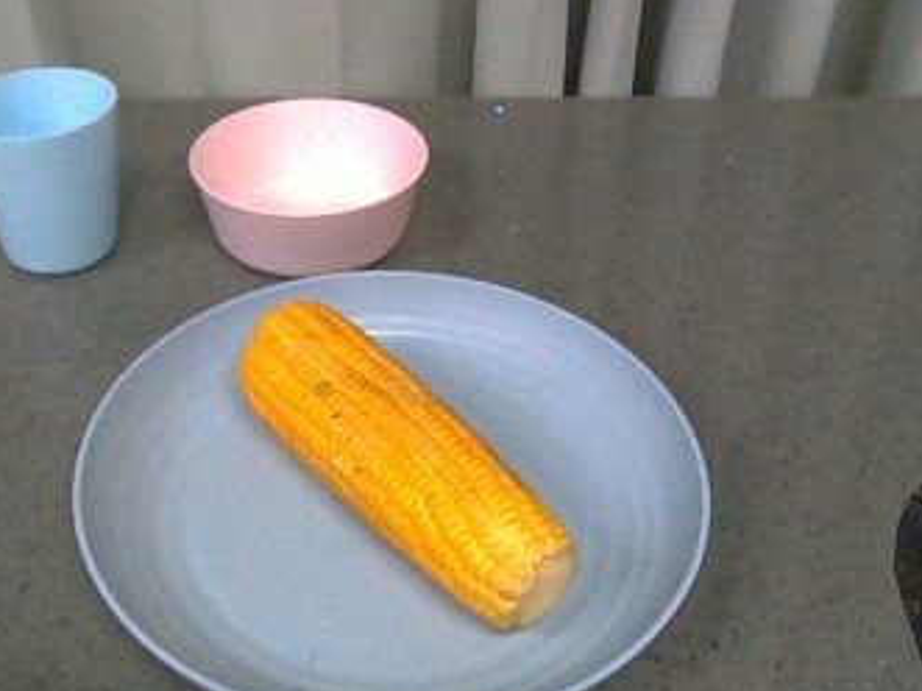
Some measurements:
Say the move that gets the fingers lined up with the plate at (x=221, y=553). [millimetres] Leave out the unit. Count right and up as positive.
[-52, -211]

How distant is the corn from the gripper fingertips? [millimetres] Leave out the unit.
288

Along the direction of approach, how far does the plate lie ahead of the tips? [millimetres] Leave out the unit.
212

